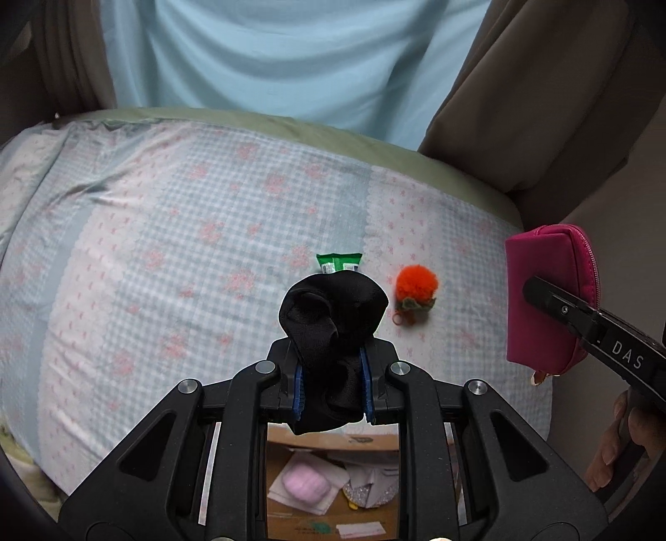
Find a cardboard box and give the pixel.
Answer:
[333, 491]

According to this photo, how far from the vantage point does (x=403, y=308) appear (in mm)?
439

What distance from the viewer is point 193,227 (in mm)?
419

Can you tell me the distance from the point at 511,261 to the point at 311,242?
35.1 centimetres

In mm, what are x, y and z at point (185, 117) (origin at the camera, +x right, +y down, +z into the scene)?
(-396, -366, 529)

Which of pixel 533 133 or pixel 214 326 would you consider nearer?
pixel 214 326

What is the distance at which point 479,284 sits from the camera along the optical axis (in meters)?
0.498

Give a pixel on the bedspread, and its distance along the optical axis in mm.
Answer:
(167,249), 388 mm

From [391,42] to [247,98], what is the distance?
1.722 feet

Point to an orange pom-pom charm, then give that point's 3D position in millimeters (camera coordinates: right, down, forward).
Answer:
(415, 291), at (133, 60, 400)

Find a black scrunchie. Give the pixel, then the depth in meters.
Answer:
(333,316), 0.088 meters

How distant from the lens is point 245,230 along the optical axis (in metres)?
0.440

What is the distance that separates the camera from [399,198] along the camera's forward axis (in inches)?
21.54

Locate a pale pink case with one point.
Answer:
(306, 485)

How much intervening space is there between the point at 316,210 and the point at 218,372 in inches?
13.25

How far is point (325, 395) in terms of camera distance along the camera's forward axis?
0.086 metres

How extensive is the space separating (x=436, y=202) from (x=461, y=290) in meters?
0.216

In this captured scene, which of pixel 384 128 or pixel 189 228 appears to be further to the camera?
pixel 384 128

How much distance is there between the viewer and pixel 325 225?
481 millimetres

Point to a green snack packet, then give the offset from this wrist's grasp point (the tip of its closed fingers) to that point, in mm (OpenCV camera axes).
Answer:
(339, 262), offset (10, -22, 290)

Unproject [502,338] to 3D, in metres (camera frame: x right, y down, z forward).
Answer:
(0.369, 0.183, 0.451)

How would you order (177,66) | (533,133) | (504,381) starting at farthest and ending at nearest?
(177,66)
(533,133)
(504,381)

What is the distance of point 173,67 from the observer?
23.98 inches
